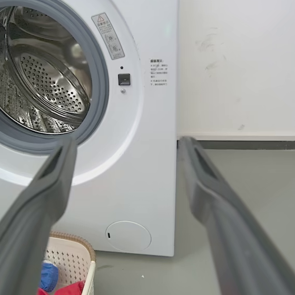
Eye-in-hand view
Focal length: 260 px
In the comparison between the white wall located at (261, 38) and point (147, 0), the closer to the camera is point (147, 0).
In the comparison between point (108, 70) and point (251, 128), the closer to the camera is point (108, 70).
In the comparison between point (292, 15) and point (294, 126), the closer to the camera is point (292, 15).
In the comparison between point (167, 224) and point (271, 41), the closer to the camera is point (167, 224).
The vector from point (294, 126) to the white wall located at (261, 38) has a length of 39.5 centimeters.
